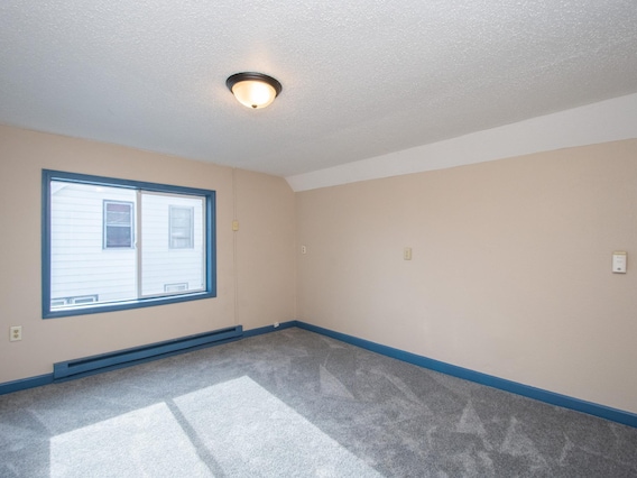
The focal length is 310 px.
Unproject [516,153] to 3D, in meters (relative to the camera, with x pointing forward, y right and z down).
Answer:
(2.65, 1.67, -0.73)

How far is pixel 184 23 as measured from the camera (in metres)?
1.43

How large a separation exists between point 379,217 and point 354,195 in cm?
48

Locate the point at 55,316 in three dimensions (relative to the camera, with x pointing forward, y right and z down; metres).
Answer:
(2.90, -2.41, 0.71)

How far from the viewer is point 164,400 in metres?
2.57

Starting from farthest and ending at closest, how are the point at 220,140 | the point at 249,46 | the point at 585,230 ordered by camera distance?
1. the point at 220,140
2. the point at 585,230
3. the point at 249,46

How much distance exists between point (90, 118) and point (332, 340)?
344 centimetres

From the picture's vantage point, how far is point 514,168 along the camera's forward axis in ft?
8.78

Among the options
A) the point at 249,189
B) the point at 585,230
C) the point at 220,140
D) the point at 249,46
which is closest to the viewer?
the point at 249,46

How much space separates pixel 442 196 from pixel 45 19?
10.0 feet

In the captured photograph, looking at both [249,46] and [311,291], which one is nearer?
[249,46]

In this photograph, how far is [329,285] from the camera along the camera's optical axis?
14.2 ft

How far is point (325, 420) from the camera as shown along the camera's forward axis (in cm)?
227

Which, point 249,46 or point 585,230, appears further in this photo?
point 585,230

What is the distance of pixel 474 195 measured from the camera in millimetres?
2912

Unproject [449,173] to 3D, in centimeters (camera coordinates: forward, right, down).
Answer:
(309, 129, -65)

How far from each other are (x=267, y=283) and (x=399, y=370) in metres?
2.16

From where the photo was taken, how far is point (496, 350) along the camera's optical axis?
277cm

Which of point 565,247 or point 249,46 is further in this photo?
point 565,247

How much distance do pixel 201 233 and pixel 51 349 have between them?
5.96 ft

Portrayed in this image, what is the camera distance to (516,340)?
2.66 meters

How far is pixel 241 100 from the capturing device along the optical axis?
1965 mm

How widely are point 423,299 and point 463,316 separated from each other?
432 millimetres
